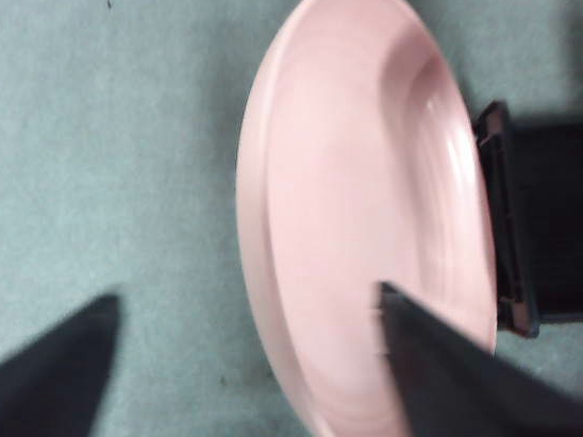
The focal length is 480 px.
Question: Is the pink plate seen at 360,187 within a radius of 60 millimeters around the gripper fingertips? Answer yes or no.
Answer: No

